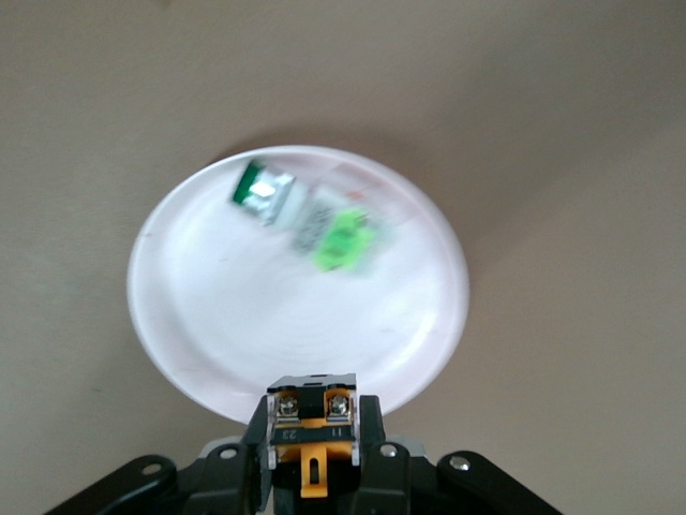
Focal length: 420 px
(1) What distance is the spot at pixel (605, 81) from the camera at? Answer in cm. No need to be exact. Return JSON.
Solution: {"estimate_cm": 20}
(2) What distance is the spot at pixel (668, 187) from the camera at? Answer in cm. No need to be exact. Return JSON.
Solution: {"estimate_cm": 23}
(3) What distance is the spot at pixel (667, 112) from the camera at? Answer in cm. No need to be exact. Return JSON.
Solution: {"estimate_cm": 21}
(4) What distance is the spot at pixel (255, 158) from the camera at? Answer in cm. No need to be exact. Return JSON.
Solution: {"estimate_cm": 20}
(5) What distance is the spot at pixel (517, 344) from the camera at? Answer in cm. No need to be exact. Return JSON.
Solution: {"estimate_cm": 27}
